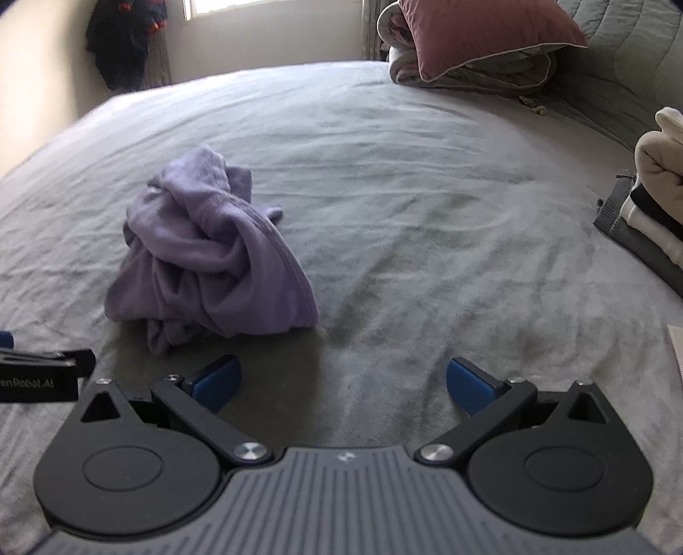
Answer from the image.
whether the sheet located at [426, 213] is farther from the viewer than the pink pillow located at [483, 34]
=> no
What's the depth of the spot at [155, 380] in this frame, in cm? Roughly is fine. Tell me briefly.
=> Its depth is about 15 centimetres.
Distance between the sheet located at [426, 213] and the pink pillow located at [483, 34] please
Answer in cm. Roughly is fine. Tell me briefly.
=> The distance is about 56 centimetres.
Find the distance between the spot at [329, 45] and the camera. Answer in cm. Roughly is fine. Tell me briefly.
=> It's roughly 185 centimetres from the lens.
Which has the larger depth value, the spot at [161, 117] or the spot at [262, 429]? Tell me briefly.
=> That's the spot at [161, 117].
